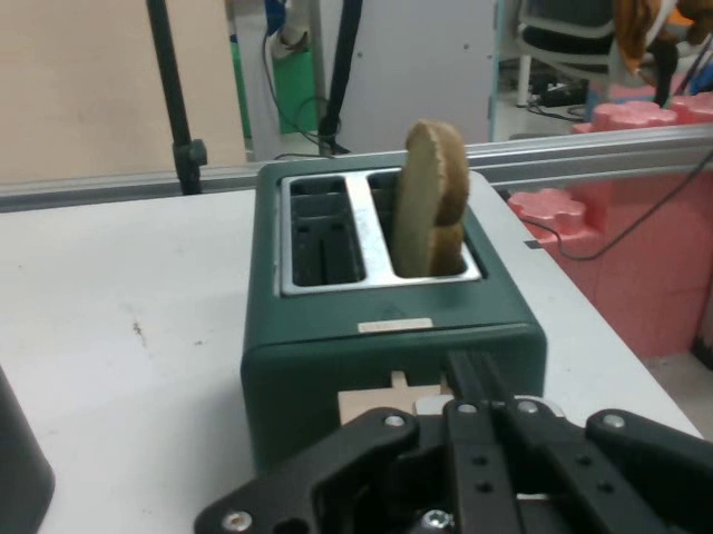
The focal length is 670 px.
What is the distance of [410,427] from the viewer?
0.134 metres

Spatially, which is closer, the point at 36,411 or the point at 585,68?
the point at 36,411

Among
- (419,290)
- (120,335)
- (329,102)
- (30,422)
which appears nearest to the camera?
(419,290)

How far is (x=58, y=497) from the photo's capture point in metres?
0.411

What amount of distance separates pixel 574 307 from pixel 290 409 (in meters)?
0.349

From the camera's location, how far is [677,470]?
0.126 metres

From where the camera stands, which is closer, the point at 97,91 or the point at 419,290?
the point at 419,290

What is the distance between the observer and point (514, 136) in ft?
8.041

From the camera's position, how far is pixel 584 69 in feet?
5.557

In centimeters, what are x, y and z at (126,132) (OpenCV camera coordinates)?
(-33.7, -19.6, 99.3)

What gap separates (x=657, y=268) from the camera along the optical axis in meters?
1.249

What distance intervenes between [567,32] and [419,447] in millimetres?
1702

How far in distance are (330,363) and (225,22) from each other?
2.619ft

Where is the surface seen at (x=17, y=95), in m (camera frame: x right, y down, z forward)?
(-0.469, -0.237, 0.939)

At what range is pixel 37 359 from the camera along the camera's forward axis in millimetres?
535

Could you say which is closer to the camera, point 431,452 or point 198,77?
point 431,452

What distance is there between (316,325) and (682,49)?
64.45 inches

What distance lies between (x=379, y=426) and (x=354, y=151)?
3.518 feet

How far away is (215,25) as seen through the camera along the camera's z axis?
0.944 m

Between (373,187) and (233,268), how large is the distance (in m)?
0.263

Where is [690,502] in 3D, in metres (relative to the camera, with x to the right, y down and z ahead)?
(0.062, 0.044, 0.126)

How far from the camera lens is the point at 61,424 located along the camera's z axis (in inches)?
18.41

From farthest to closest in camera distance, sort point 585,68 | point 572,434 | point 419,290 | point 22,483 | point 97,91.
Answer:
point 585,68
point 97,91
point 22,483
point 419,290
point 572,434
